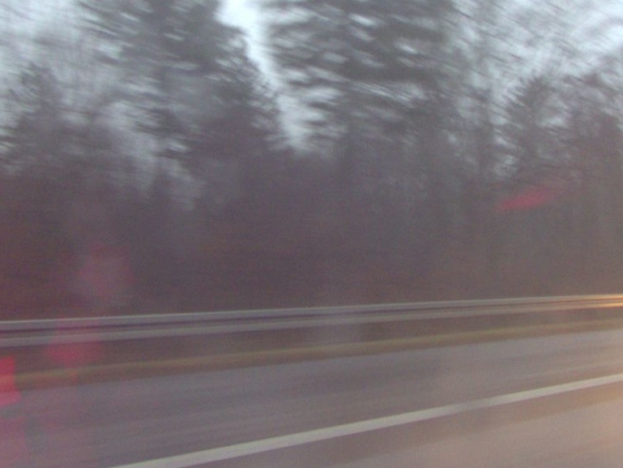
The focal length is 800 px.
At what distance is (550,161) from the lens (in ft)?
156

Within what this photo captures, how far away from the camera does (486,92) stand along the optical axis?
48613mm

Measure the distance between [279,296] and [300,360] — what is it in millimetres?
11769

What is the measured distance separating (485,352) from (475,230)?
116ft

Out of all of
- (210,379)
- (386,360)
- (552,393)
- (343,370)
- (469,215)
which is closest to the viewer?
(552,393)

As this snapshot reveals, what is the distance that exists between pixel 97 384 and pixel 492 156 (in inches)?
1441

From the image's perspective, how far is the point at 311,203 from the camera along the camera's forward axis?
866 inches

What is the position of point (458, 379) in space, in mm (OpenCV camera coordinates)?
(1829, 1769, 10269)

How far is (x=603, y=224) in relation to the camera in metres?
61.9

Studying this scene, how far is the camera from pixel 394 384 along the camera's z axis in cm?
974

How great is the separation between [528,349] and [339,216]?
9014 millimetres

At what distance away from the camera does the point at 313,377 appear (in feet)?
33.8

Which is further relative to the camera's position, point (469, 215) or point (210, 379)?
point (469, 215)

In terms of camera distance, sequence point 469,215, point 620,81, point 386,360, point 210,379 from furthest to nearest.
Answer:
point 469,215, point 620,81, point 386,360, point 210,379

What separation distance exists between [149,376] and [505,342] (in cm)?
725

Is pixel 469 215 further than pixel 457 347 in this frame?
Yes

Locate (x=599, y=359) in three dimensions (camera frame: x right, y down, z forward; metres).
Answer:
(4.40, 1.87, 12.75)

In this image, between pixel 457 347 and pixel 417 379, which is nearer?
pixel 417 379

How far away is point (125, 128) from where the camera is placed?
17.1 metres

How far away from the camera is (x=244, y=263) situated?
22.5 metres

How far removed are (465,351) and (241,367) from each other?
4.22 m

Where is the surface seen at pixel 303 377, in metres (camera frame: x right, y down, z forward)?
(-0.11, 1.78, 10.35)

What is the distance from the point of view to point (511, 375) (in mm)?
10810
